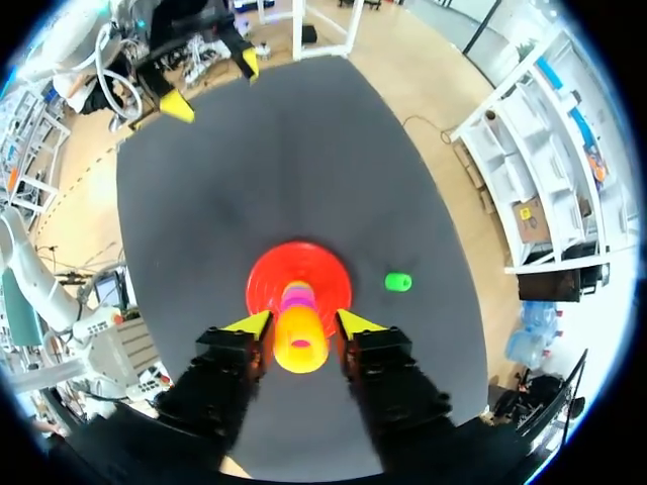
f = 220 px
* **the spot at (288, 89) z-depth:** 401 mm
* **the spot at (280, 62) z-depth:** 1320 mm
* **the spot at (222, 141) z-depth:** 376 mm
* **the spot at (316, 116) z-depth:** 394 mm
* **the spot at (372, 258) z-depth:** 361 mm
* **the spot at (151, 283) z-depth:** 331 mm
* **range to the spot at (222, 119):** 384 mm
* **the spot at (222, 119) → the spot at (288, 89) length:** 163 mm
